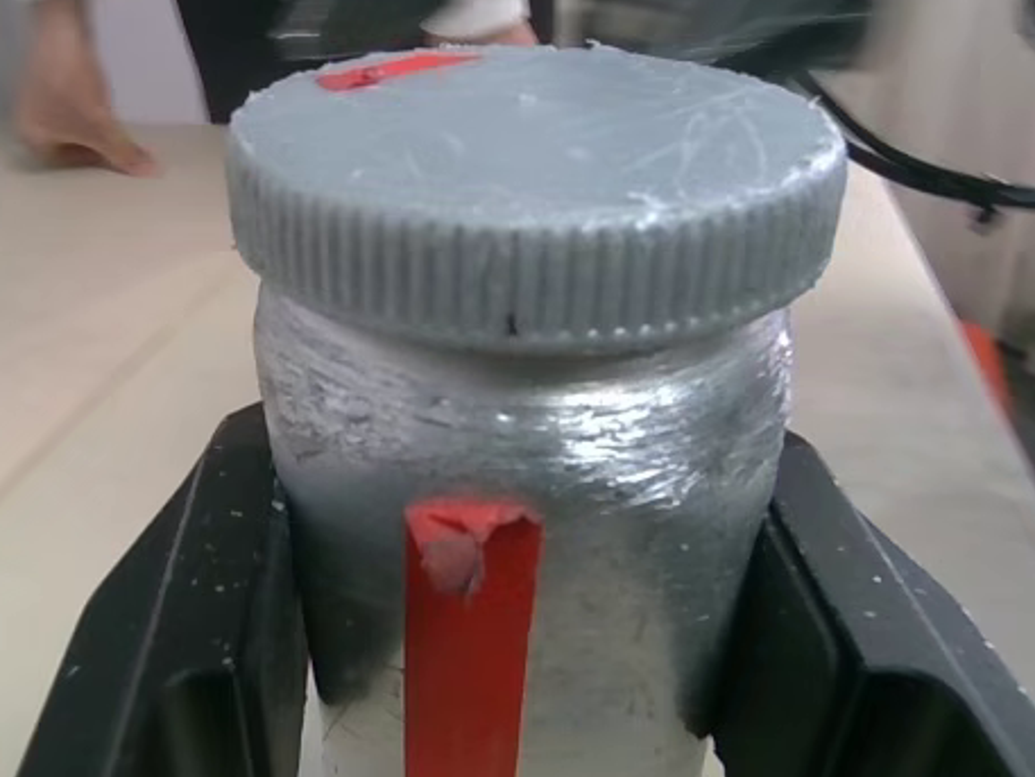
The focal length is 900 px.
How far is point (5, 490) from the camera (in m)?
0.356
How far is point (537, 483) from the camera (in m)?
0.061
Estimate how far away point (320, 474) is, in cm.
6.8
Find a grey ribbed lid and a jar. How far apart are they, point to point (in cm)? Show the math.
Grey ribbed lid: pixel (549, 200), depth ≈ 5.6 cm
Jar: pixel (533, 259), depth ≈ 5.4 cm
Difference across the image ≈ 0.4 cm
Depth difference = 5.6 − 5.4 = 0.2 cm
Total distance = √(difference across the image² + depth difference²) = √(0.4² + 0.2²) = 0.4 cm
